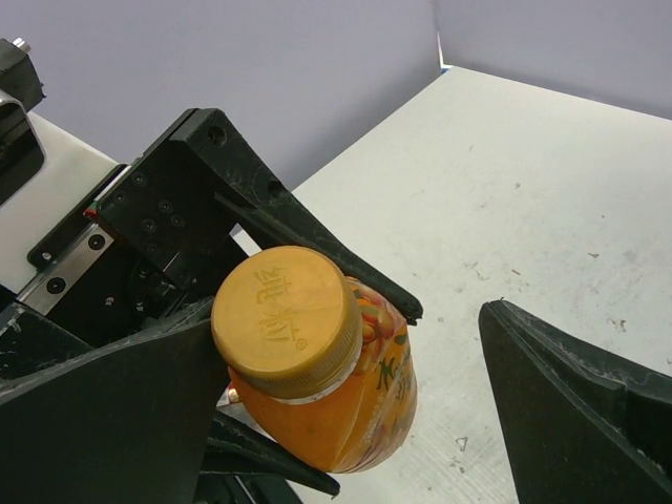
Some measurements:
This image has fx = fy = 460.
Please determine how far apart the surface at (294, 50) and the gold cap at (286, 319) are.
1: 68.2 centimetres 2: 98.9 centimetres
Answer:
1
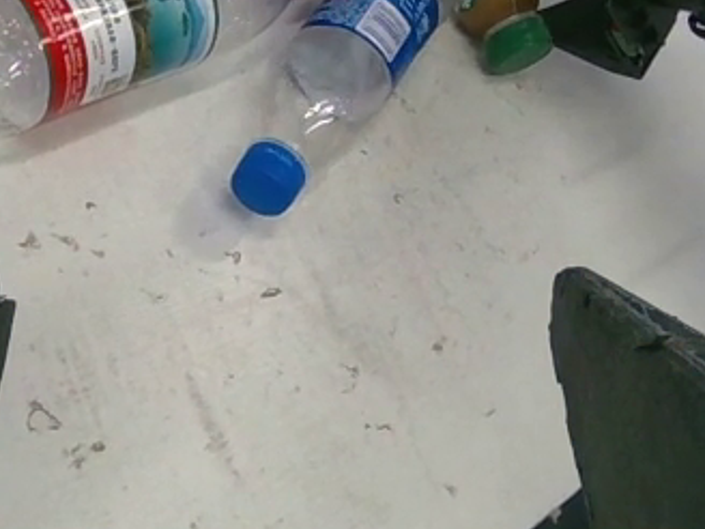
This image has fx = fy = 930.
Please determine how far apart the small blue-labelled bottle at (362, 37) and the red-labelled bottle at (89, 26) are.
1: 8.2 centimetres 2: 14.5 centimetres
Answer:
2
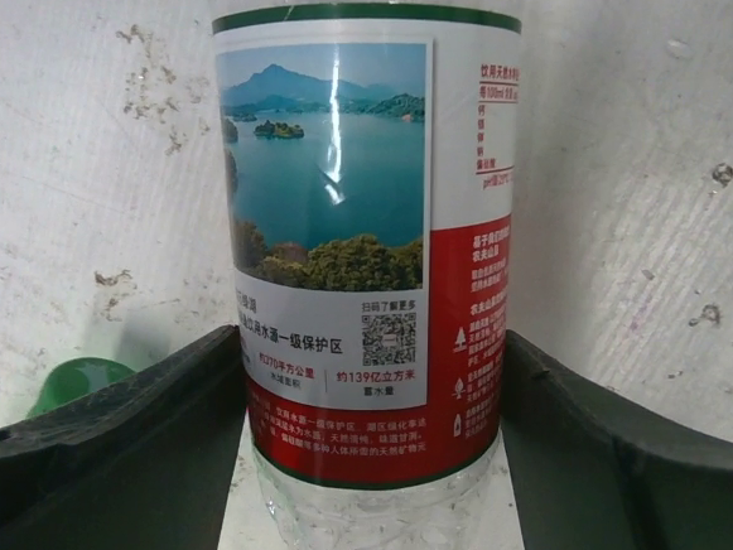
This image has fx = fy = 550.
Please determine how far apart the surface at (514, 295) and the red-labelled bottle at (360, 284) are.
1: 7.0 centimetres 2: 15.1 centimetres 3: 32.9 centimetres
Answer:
1
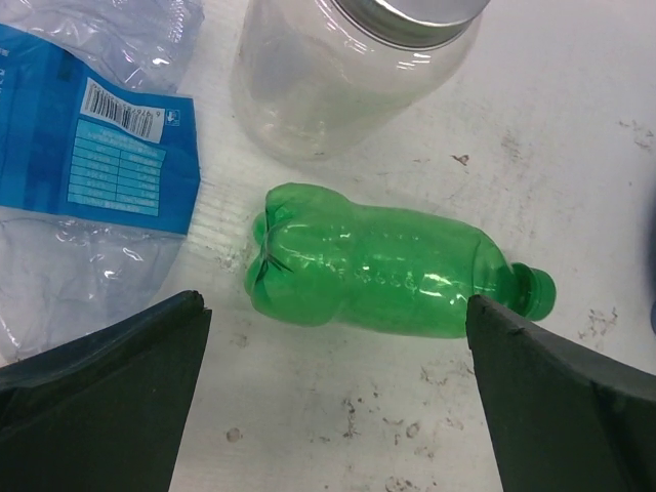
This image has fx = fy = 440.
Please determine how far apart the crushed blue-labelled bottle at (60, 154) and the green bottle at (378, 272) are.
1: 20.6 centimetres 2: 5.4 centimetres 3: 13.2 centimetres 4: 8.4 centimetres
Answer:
3
